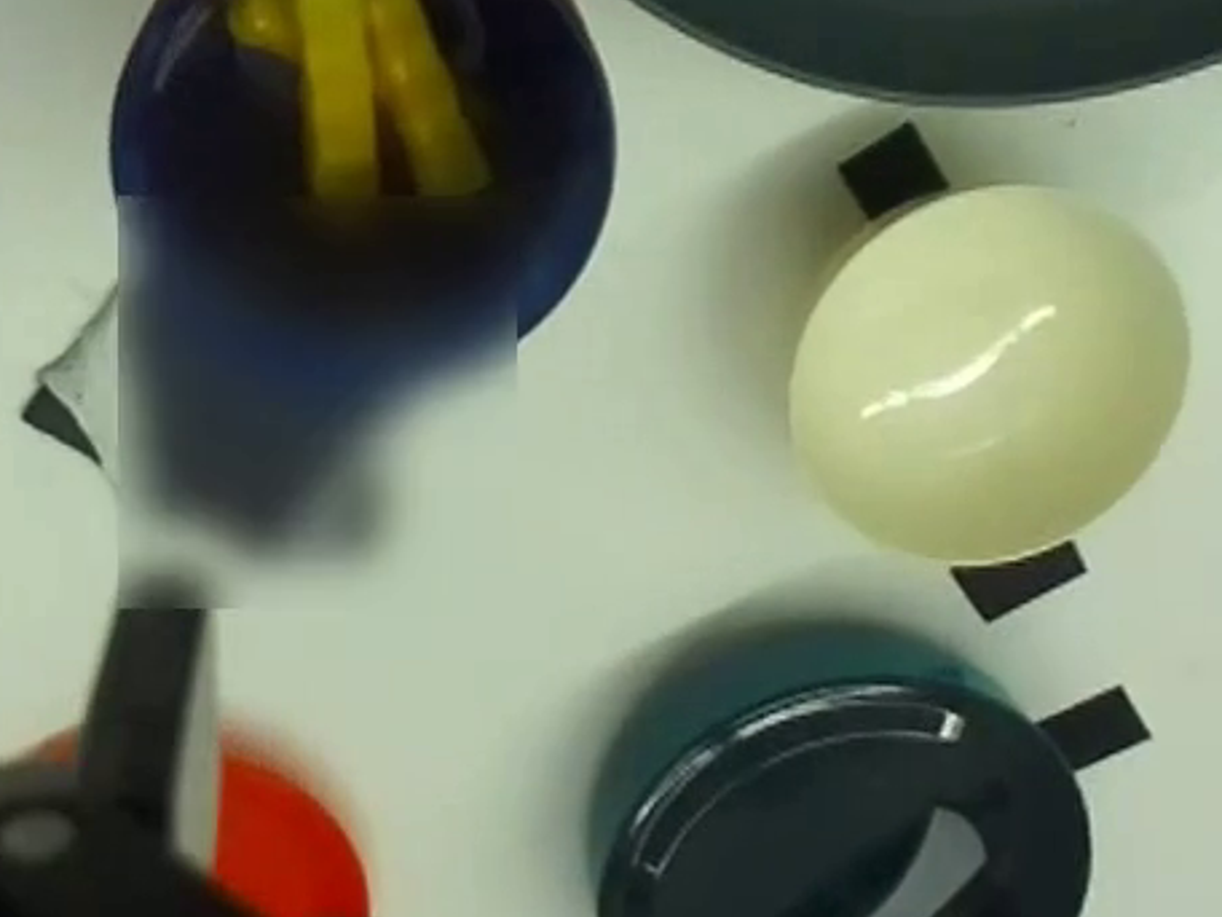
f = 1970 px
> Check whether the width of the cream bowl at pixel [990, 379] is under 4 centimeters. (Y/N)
N
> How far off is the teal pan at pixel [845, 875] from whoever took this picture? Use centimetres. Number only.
44.5
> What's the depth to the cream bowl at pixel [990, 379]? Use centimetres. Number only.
41.4
